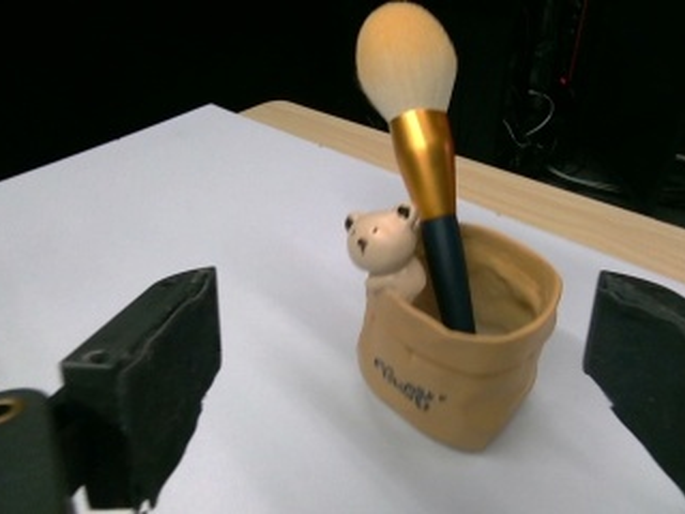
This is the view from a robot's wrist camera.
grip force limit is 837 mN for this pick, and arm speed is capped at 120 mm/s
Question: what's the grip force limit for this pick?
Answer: 837 mN

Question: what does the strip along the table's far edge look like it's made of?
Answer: light wood

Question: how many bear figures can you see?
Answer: just one

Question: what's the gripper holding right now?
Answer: nothing, it's open and empty

Question: The surface at x=260, y=123 — depth? I need it in mm. Reply in plain English.
Answer: By my estimate, the surface at x=260, y=123 is 521 millimeters from the camera.

